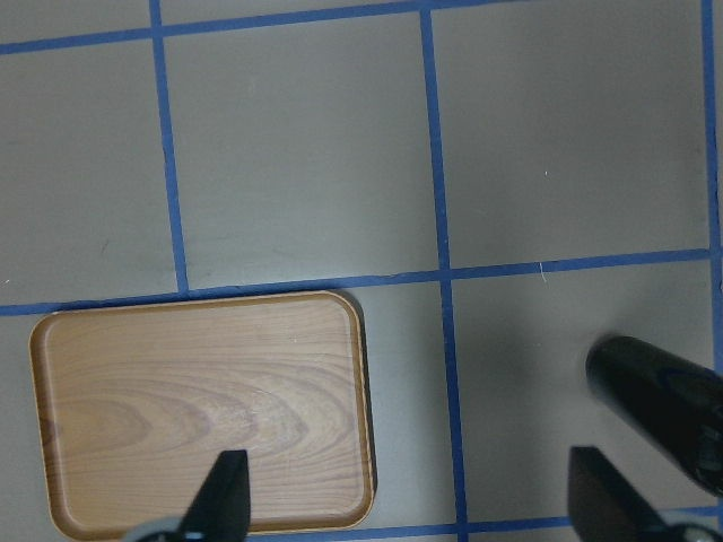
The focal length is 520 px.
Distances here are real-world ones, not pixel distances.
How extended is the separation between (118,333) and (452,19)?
0.421 meters

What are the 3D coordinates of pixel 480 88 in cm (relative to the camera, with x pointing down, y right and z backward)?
(-16.3, 10.2, -46.8)

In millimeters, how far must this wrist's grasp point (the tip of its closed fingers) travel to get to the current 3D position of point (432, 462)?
356

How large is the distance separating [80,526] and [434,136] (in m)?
0.503

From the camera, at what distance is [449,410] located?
488mm

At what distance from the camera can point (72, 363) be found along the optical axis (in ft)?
1.623

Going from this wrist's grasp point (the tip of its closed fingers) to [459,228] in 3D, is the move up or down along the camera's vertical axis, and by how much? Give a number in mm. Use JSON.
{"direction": "up", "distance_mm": 96}

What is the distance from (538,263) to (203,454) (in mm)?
360

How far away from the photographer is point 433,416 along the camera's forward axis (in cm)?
48.8

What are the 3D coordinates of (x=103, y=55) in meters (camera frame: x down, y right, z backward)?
(-0.197, -0.242, -0.478)

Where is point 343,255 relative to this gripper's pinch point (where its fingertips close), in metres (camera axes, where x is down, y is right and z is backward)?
(-0.072, -0.033, -0.322)

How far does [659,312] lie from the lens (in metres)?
0.476

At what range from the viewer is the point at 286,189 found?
1.577ft

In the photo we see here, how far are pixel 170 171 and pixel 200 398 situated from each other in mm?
214

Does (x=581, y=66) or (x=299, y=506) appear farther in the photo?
(x=299, y=506)

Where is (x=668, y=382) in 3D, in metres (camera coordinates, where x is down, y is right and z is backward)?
(0.077, 0.207, -0.358)

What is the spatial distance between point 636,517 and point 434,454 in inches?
15.64

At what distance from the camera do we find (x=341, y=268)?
0.483 metres

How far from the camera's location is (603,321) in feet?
1.569

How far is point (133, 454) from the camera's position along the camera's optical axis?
1.635ft

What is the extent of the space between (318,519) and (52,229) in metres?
0.371

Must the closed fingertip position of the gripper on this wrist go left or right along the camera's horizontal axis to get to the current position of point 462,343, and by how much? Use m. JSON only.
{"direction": "right", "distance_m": 0.077}

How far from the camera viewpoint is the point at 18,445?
19.82 inches
